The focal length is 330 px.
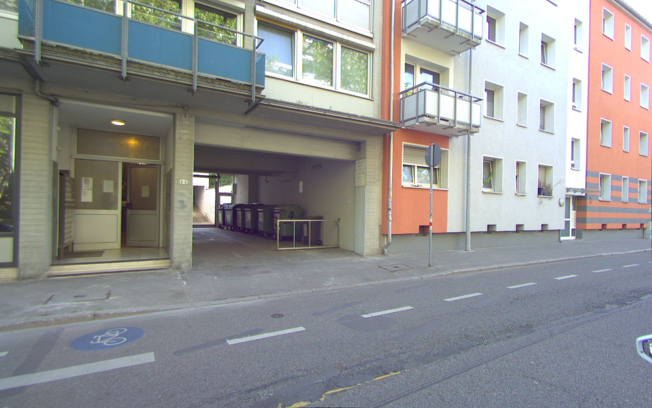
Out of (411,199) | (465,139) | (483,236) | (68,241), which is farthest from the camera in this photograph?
(483,236)

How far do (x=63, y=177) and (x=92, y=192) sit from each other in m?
1.66

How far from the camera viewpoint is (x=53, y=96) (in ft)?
20.8

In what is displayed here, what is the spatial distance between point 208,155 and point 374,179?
654cm

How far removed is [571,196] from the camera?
17.2 metres

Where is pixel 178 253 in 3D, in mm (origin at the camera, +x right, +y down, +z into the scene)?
(-3331, 1000, 7444)

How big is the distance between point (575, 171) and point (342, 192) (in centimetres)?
1279

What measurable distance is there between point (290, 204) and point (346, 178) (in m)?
3.10

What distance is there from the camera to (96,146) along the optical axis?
873 centimetres

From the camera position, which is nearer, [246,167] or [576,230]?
[246,167]

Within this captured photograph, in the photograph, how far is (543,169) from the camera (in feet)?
50.4

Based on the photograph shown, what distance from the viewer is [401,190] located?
10.6 meters

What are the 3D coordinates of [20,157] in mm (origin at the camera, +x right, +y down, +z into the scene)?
(-5594, -851, 6082)

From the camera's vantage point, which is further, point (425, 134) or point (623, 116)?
point (623, 116)

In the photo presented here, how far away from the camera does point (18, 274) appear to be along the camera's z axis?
20.0 ft

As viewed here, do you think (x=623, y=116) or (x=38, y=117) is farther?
(x=623, y=116)

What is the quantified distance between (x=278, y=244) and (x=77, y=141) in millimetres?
6181

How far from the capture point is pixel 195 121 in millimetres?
8135

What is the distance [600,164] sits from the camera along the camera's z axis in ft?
58.1

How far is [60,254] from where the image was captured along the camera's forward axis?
24.0 ft

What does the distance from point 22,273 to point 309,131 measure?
22.3 ft

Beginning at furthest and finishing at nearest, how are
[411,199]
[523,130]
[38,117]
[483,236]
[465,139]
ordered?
[523,130]
[483,236]
[465,139]
[411,199]
[38,117]

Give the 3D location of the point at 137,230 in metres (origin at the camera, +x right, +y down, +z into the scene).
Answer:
(-5.43, 0.65, 9.52)
